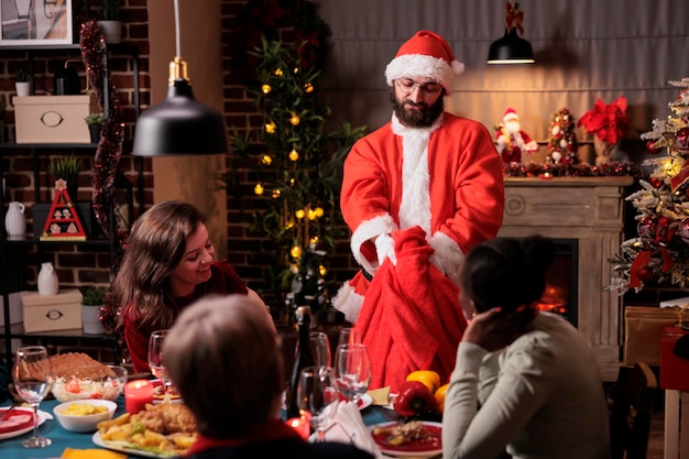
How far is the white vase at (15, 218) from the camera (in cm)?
435.9
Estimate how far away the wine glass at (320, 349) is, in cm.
208.9
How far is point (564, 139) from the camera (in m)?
5.234
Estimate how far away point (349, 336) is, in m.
2.145
